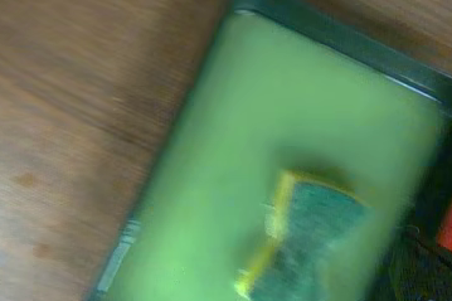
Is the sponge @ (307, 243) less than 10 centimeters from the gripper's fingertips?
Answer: No.
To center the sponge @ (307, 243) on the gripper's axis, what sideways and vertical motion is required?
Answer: 7.4 centimeters to the right, then 12.2 centimeters down.
